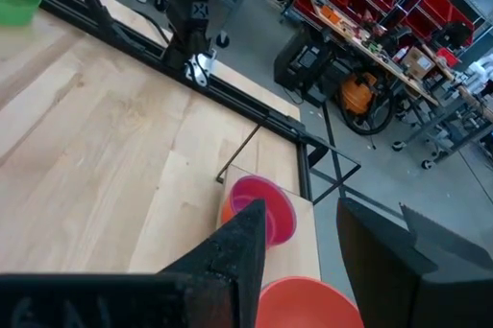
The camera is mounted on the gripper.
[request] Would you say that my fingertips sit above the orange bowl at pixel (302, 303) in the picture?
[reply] yes
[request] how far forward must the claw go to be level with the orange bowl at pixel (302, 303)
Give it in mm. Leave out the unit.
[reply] 171
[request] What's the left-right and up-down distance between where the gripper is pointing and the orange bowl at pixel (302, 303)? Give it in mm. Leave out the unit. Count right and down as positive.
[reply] 25, 219
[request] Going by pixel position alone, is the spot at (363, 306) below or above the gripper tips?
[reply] below
